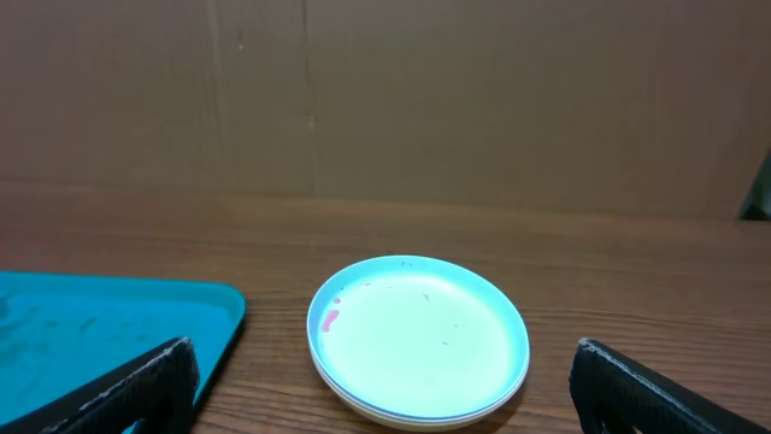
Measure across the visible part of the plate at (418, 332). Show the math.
Physical span ≈ 18.3 cm
Edges: (308, 327), (529, 350)
Span in the image = sqrt((529 - 308)^2 + (350 - 327)^2) = 222 px
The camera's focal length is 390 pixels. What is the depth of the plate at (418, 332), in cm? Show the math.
Depth = focal length * physical span / span in the image = 390 * 18.3 / 222 = 32.1 cm
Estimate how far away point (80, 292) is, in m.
0.400
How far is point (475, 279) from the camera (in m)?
0.395
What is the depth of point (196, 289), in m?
0.395
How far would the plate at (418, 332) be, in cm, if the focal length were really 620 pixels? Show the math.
Depth = focal length * physical span / span in the image = 620 * 18.3 / 222 = 51.1 cm
